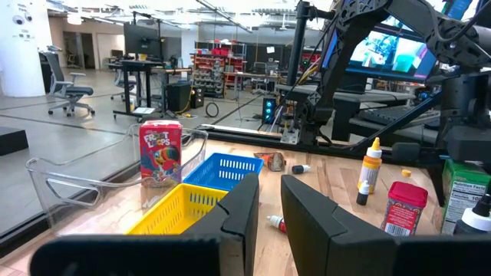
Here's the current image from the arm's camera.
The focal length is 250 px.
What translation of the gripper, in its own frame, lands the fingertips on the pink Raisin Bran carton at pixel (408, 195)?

23.4 centimeters right; 15.2 centimeters down; 22.8 centimeters forward

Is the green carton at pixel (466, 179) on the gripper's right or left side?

right

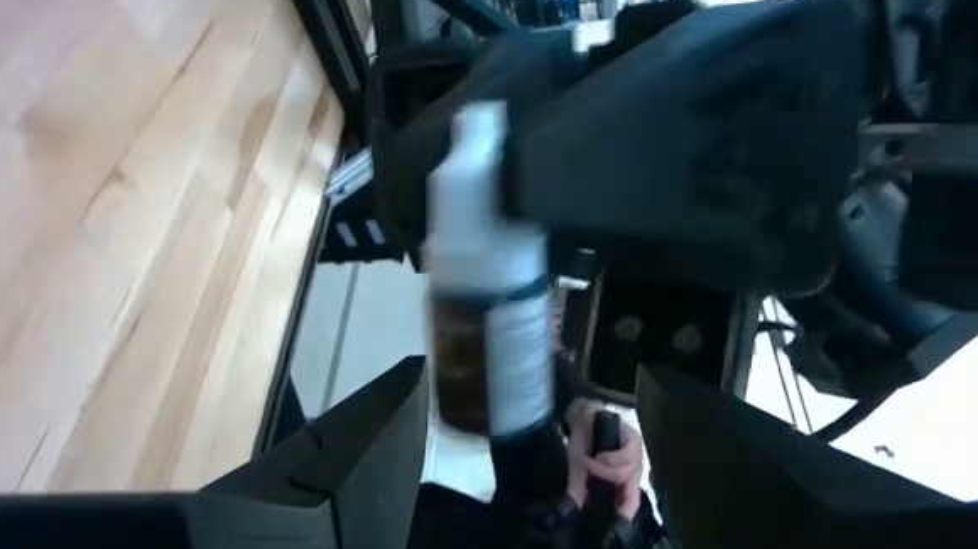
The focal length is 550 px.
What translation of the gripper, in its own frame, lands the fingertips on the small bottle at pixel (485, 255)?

1.0 centimeters left; 3.3 centimeters up; 2.4 centimeters back

